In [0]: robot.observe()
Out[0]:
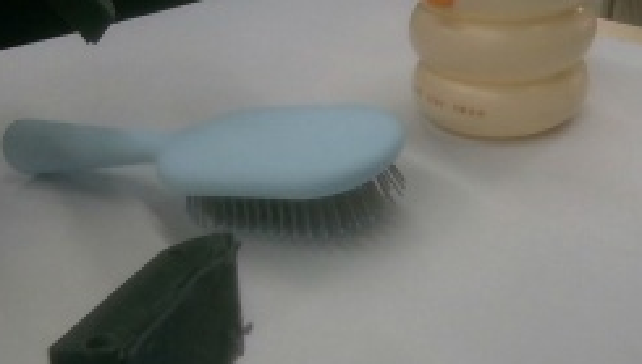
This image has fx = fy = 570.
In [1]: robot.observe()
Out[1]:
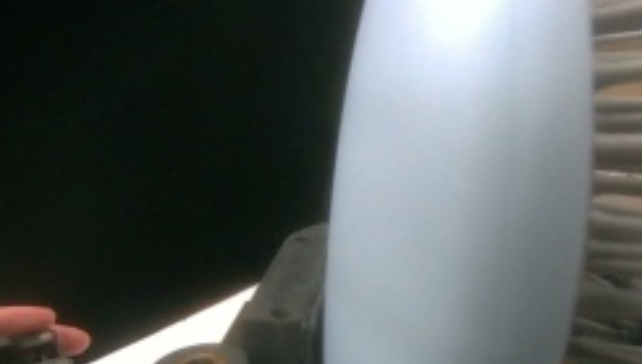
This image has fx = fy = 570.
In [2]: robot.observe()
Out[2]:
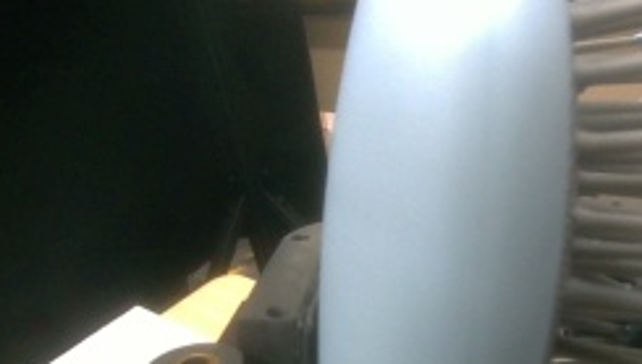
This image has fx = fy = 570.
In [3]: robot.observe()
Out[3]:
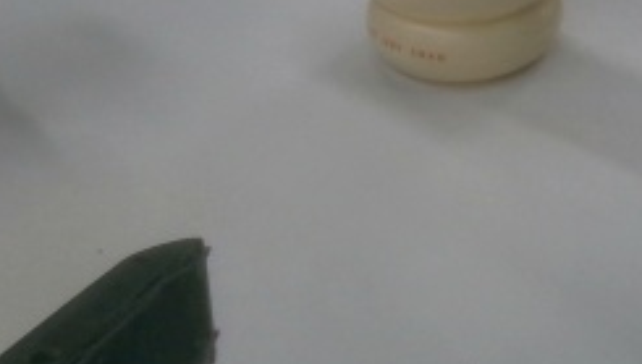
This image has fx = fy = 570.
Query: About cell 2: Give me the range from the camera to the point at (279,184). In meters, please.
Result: The camera is separated from the point at (279,184) by 1.520 metres.
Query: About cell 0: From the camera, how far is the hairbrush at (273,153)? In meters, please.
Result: The distance from the camera to the hairbrush at (273,153) is 0.252 metres.
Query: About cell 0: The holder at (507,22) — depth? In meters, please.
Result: From the lens, the holder at (507,22) is about 0.278 metres away.
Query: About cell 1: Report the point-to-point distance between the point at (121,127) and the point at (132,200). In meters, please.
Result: A string stretched from the point at (121,127) to the point at (132,200) would measure 0.158 metres.
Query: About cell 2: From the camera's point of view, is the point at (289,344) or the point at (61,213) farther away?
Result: Of the point at (61,213) and the point at (289,344), the more distant from the viewpoint is the point at (61,213).
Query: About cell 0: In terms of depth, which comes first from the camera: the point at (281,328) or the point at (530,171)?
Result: Between the point at (281,328) and the point at (530,171), the lens is nearest to the point at (281,328).
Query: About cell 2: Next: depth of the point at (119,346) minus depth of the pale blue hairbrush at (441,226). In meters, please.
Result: With the pale blue hairbrush at (441,226) set to zero depth, the point at (119,346) sits at 0.449 metres.
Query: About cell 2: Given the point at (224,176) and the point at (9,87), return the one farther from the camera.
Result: Comparing how far the point at (224,176) and the point at (9,87) are from the camera, the farther is the point at (224,176).
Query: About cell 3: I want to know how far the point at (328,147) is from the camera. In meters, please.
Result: The distance between the lens and the point at (328,147) is 0.269 metres.
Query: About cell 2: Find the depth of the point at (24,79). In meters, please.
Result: The z-distance from the camera to the point at (24,79) is 1.203 metres.
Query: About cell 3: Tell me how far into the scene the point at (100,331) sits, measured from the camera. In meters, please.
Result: The point at (100,331) sits 0.068 metres from the camera.
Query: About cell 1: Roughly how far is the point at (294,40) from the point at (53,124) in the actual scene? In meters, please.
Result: A string stretched from the point at (294,40) to the point at (53,124) would measure 0.549 metres.
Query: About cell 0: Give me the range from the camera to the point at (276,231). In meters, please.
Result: The camera is separated from the point at (276,231) by 0.265 metres.
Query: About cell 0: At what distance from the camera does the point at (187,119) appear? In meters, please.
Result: Looking through the camera, the point at (187,119) is about 0.386 metres away.
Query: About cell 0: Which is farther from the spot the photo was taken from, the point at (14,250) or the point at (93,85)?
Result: In terms of distance to the camera, between the point at (14,250) and the point at (93,85) the larger belongs to the point at (93,85).
